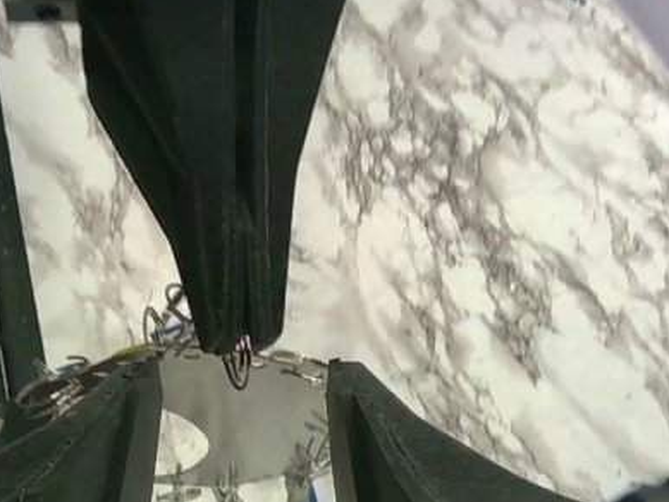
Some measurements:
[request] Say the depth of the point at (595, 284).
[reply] 63.4 cm
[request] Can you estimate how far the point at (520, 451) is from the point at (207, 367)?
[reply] 41.8 cm
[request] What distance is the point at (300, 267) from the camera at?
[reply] 57.6 cm
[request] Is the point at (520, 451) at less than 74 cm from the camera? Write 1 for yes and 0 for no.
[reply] 1
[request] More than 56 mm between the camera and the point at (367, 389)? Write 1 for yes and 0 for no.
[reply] 1
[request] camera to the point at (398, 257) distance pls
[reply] 60.2 cm
